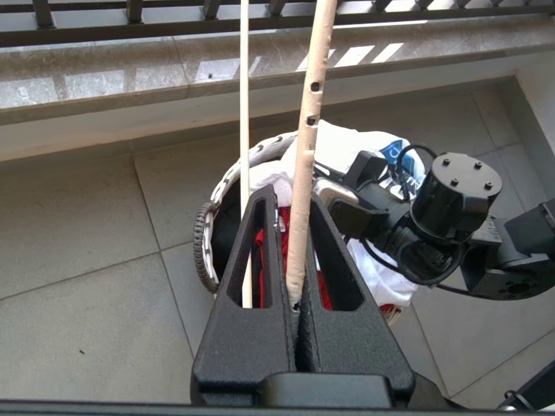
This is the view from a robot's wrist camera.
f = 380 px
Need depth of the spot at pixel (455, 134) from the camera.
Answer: Roughly 52.9 inches.
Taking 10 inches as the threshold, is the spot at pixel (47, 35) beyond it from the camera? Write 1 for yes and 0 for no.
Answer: 1
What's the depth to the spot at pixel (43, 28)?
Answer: Roughly 21.1 inches.
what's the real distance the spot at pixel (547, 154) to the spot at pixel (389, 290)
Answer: Roughly 47.8 inches.
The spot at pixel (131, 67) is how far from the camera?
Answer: Roughly 24.9 inches.
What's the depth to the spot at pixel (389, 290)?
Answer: Roughly 21.8 inches.
